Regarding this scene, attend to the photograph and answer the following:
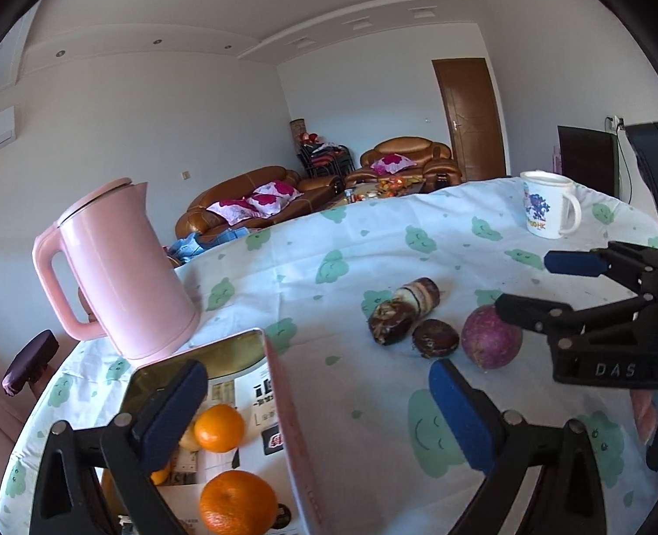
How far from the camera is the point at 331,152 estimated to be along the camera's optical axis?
379.7cm

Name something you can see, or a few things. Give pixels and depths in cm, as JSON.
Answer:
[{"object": "purple fruit", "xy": [491, 343], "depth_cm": 15.7}]

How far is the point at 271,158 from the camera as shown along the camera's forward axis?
3753 millimetres

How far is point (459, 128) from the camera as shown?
3405 mm

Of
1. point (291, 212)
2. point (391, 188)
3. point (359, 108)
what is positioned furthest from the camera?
point (359, 108)

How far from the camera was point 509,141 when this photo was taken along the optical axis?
10.129 feet

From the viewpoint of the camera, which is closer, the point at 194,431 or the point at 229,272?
the point at 194,431

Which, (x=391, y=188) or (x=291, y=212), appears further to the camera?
(x=291, y=212)

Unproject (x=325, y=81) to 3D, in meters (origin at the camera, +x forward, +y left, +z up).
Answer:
(3.701, 0.015, 3.125)

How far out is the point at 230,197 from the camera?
8.771 ft

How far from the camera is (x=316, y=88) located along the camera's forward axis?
3816 millimetres

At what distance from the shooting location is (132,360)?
0.273m

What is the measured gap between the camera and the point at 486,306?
0.579 ft

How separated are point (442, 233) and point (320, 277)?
21.2cm

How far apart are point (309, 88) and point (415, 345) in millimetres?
4836

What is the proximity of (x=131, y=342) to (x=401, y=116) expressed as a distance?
4387 mm

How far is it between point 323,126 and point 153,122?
111.07 inches

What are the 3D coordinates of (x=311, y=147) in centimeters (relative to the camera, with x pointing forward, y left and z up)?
(392.0, 26.6, 189.4)
